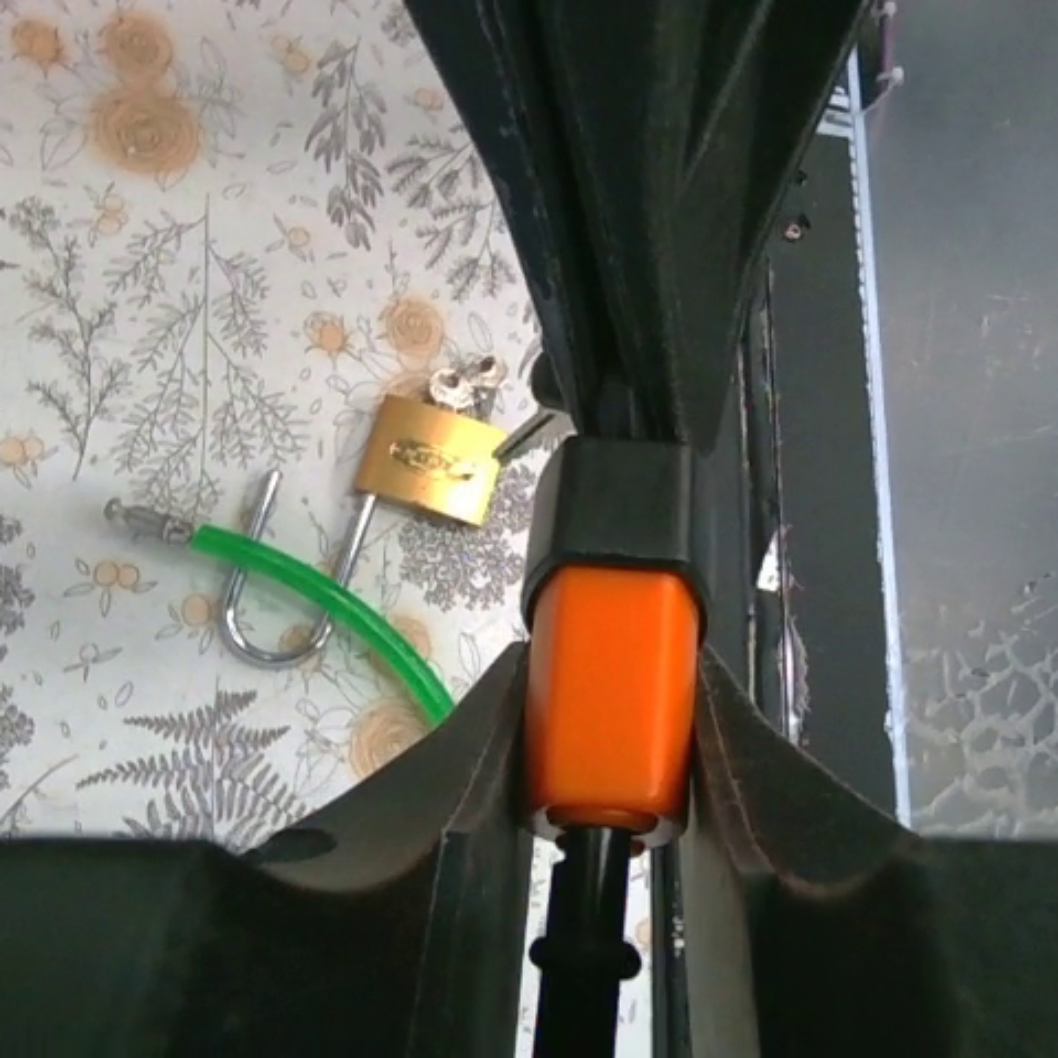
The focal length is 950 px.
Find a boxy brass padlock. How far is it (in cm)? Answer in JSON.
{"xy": [428, 463], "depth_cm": 41.1}
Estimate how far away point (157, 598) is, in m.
0.380
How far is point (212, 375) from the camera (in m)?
0.404
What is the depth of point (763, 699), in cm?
45.9
